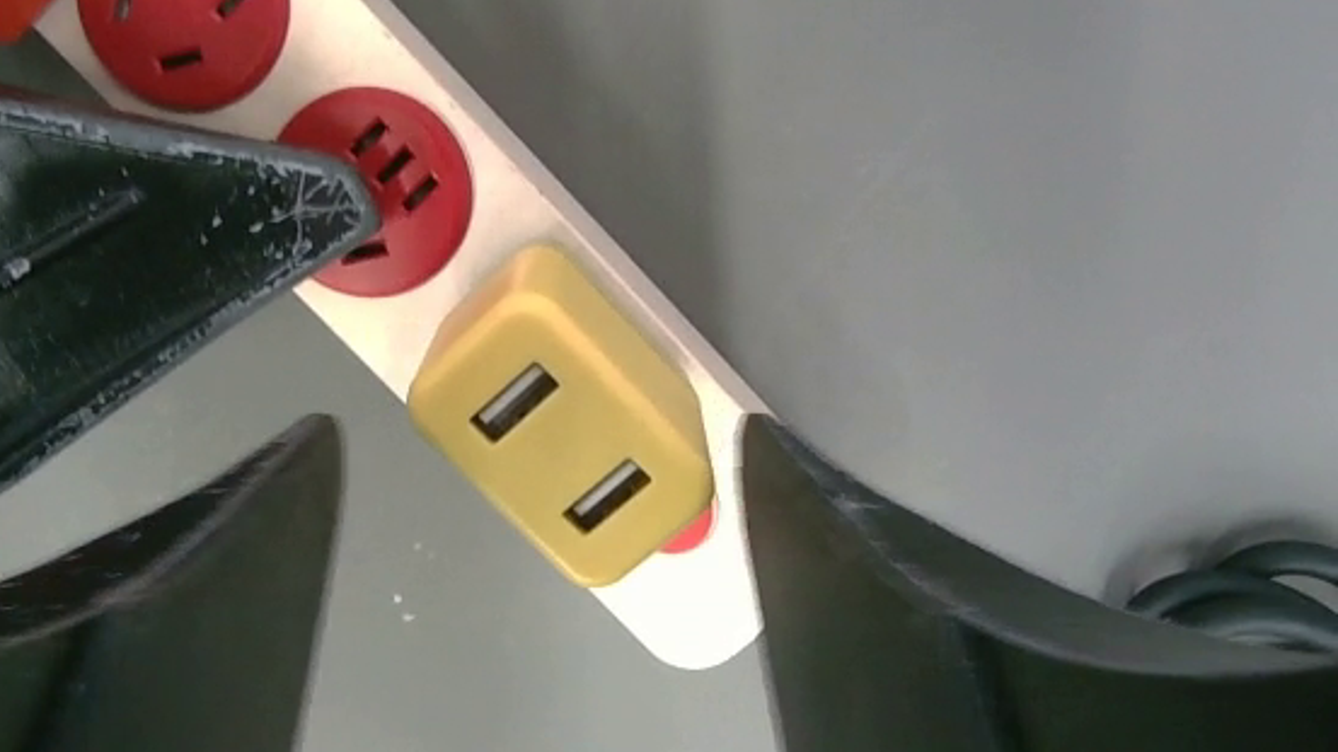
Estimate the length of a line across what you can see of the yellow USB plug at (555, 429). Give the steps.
Physical span ≈ 3.9 cm
Edge pixels: (485, 495), (652, 341)
Span in the image = √((652 - 485)² + (495 - 341)²) = 227 px
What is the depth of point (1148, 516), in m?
0.20
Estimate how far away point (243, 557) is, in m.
0.10
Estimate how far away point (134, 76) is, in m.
0.16
